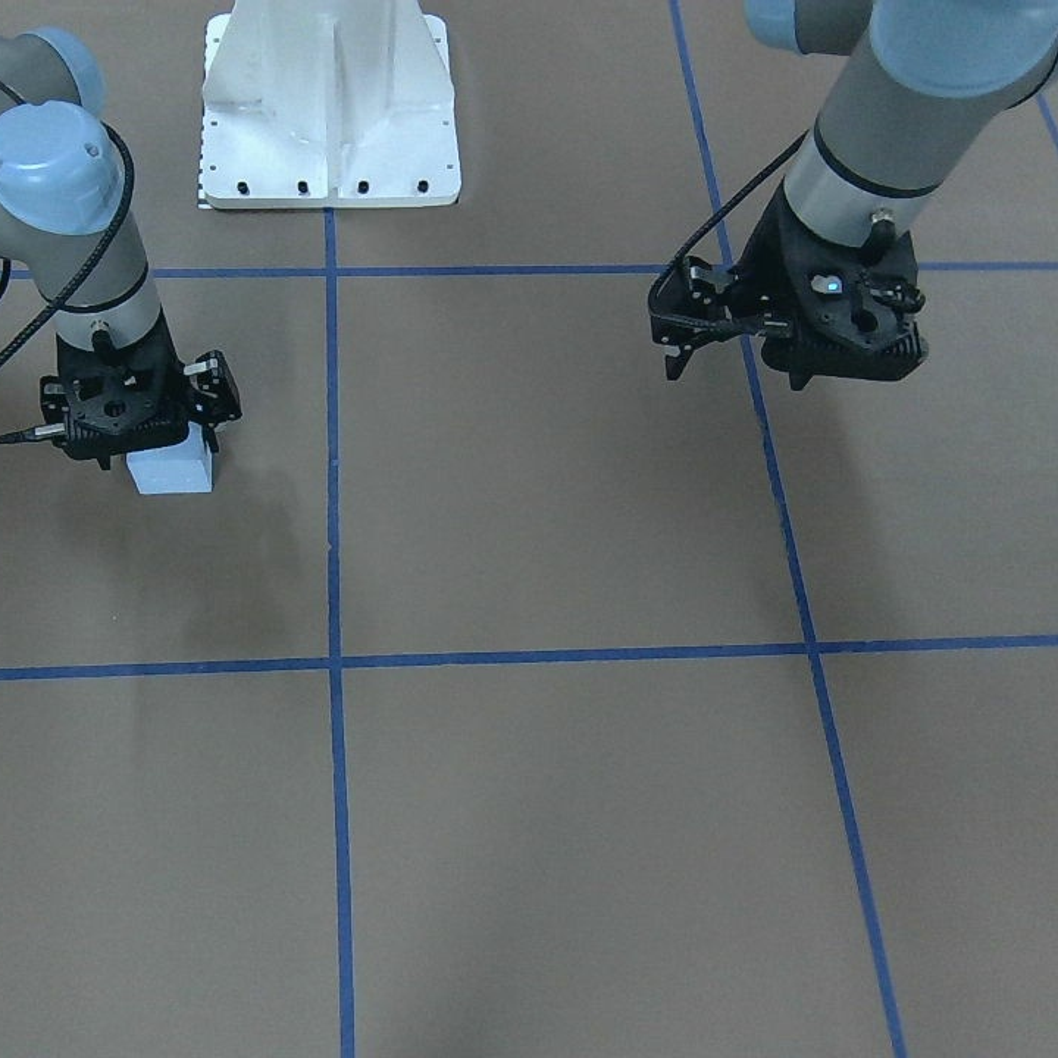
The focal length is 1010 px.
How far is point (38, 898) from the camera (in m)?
0.749
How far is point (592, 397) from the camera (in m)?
0.956
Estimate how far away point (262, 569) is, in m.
0.865
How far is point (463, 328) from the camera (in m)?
0.976
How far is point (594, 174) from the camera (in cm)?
106.9
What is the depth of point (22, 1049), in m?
0.708
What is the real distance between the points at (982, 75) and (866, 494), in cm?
51.7
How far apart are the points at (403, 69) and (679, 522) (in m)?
0.540
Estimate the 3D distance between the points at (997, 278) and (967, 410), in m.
0.170
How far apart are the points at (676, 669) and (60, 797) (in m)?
0.503
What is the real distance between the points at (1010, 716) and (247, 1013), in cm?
65.5
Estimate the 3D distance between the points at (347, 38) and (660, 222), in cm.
36.3
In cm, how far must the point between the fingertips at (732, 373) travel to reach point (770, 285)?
13.1
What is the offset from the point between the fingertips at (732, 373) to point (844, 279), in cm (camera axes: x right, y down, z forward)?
0.7, -2.5, -17.2
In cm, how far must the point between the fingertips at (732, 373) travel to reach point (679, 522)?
19.9
